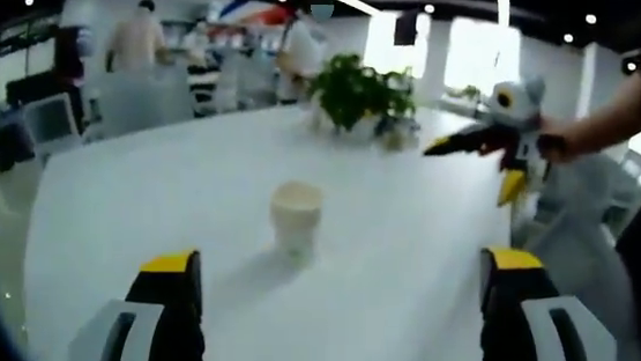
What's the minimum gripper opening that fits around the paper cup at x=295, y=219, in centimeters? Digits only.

6.0

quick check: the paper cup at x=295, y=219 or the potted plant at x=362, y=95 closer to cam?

paper cup

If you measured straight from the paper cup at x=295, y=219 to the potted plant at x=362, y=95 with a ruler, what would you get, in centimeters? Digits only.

57.7

